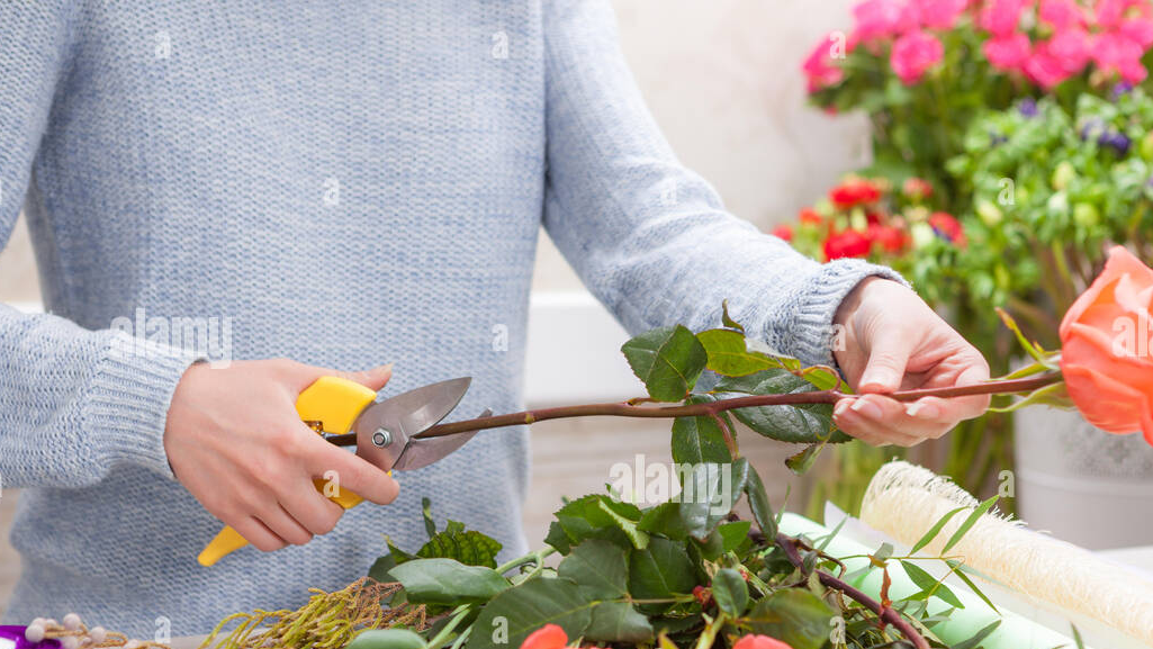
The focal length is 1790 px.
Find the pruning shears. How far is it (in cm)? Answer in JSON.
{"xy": [368, 434], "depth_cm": 109.3}
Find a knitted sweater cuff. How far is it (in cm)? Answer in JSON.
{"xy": [134, 398], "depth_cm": 108.8}
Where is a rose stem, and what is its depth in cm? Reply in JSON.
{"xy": [733, 405], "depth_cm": 98.8}
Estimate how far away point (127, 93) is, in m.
1.306
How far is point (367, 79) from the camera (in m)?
1.391
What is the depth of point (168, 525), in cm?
137.3
